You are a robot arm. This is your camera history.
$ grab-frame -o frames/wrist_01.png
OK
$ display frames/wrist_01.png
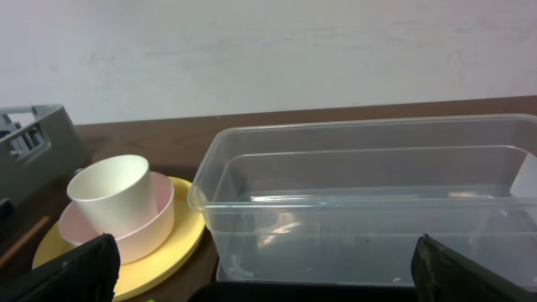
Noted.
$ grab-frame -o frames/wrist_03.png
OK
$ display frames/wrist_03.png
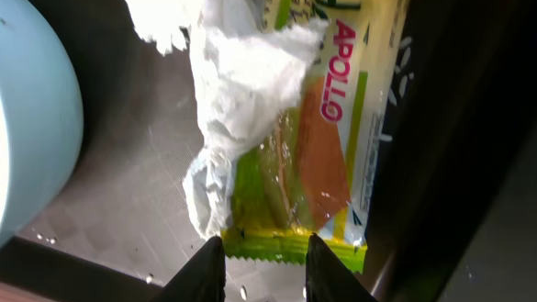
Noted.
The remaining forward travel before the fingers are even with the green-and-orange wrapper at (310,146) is 2 centimetres.
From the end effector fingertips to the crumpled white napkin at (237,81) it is 6 centimetres.
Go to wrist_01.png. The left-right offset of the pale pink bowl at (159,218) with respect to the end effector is 11 centimetres to the left.
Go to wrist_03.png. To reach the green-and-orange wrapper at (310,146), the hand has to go right.
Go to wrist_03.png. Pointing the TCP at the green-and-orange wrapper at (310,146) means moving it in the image up.
